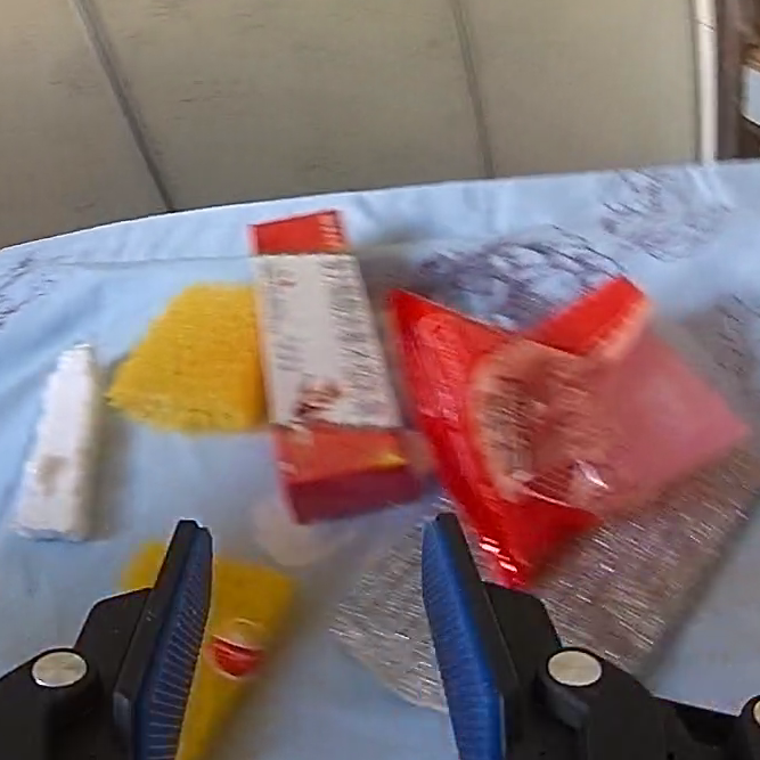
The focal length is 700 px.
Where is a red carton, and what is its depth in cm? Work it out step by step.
Pixel: (341, 440)
Edges: (265, 382), (382, 348)
Apparent size = sqrt((382 - 265)^2 + (382 - 348)^2) = 122 px
True size: about 4.1 cm
Distance from the camera = focal length * true size / apparent size = 700 * 4.1 / 122 = 23.5 cm
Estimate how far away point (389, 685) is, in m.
0.175
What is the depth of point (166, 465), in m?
0.265
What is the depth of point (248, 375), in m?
0.264
